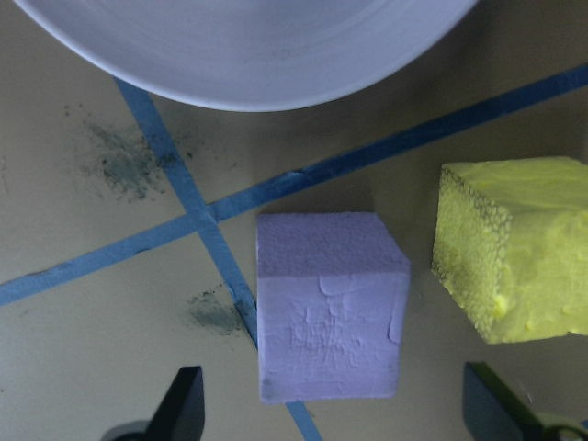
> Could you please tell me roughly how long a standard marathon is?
About 42.2 kilometres.
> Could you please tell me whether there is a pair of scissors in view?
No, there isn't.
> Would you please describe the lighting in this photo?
The lighting is fairly dim and uneven, with soft shadows.
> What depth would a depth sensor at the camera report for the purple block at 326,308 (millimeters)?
156 millimeters
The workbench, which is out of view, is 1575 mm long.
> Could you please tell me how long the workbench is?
The workbench is 1575 mm long.
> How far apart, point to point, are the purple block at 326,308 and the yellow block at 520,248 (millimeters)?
74 millimeters
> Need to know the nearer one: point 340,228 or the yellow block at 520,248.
the yellow block at 520,248
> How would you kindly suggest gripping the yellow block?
Gently, by two opposite sides.
